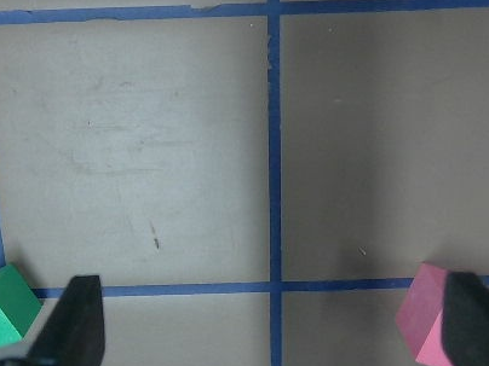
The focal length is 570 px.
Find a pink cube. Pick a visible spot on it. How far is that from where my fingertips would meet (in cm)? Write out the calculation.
Where the fingertips would meet: at (271, 285), depth ≈ 15.9 cm
Pink cube: at (419, 318), depth ≈ 46.0 cm
Ahead = object depth - fingertip depth = 46.0 - 15.9 = 30.1 cm
Right of the fingertips ≈ 14.1 cm
Down from the fingertips ≈ 10.0 cm
Distance = √(ahead² + right² + down²) = √(30.1² + 14.1² + 10.0²) = 34.7 cm
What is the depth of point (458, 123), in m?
0.45
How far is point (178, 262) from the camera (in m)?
0.49
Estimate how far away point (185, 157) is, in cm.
46.3
